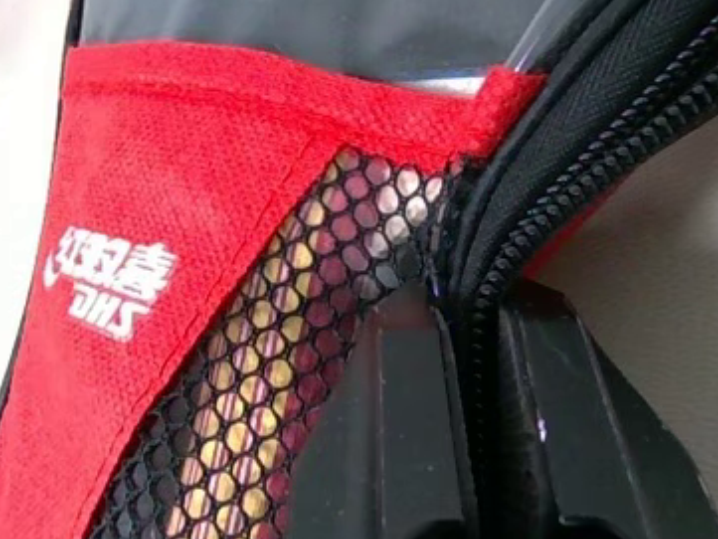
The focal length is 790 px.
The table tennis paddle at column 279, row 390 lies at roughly 4.1 in from the camera.
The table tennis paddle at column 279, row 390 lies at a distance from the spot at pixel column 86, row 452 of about 1.6 in.
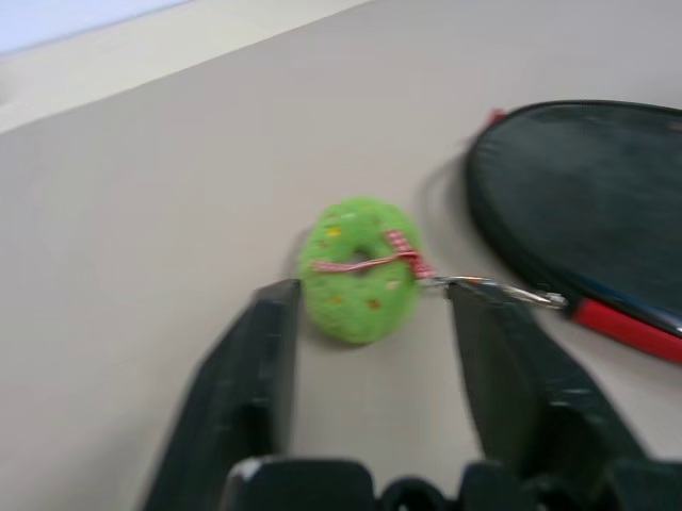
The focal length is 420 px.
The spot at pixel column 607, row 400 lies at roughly 2.7 in from the camera.
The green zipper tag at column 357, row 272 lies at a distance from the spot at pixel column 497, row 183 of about 3.7 in.
